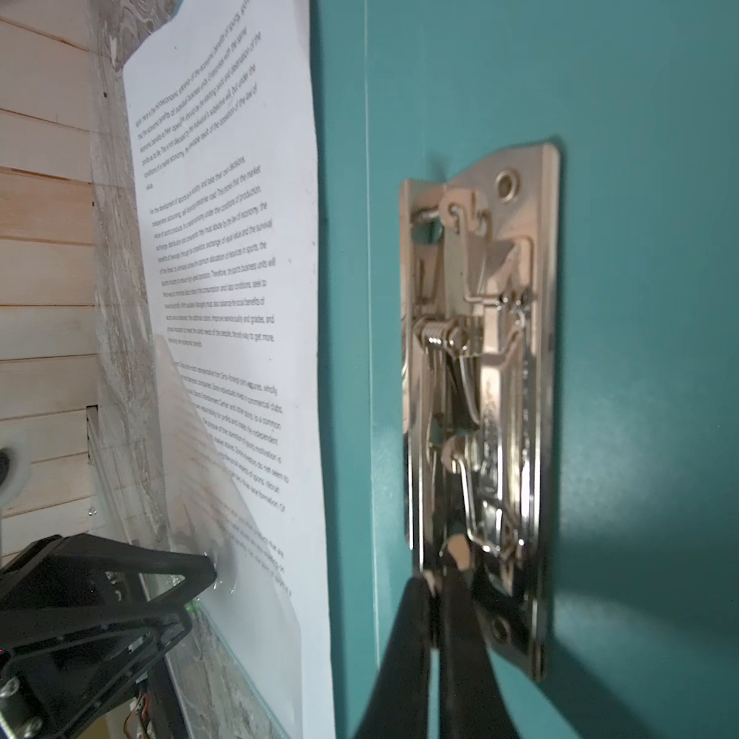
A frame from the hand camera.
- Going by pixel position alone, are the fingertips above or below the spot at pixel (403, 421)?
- Below
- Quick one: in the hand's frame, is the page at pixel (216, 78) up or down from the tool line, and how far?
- Up by 4.3 inches
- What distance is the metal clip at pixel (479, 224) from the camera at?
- Approximately 3.2 inches
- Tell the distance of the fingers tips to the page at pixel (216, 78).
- Approximately 7.8 inches
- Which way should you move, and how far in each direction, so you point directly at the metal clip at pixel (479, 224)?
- Right by 0.5 inches, up by 2.9 inches
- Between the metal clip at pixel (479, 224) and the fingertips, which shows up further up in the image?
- The metal clip at pixel (479, 224)
